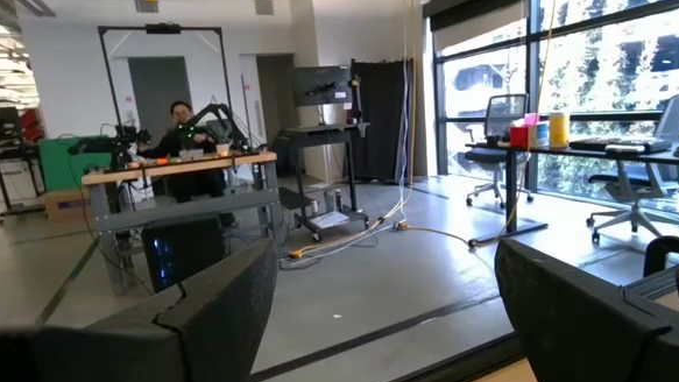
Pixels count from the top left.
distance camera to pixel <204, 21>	429.4 cm
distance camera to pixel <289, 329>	191.5 cm
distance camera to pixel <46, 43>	384.7 cm
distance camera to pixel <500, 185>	350.9 cm
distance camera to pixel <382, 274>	237.6 cm
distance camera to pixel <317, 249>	285.0 cm
